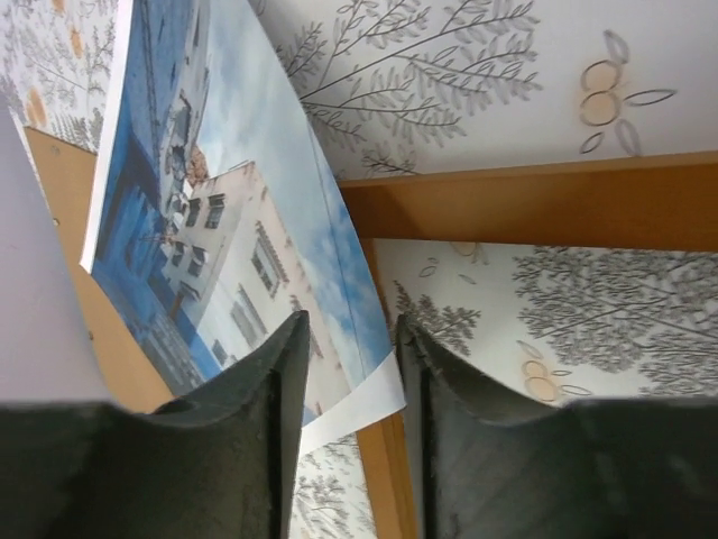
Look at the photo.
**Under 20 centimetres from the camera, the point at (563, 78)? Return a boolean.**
true

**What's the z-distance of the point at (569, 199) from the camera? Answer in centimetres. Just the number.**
11

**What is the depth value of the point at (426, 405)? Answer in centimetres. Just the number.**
9

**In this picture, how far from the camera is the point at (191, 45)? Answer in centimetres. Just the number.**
24

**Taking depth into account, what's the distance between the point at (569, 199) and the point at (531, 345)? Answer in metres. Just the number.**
0.06

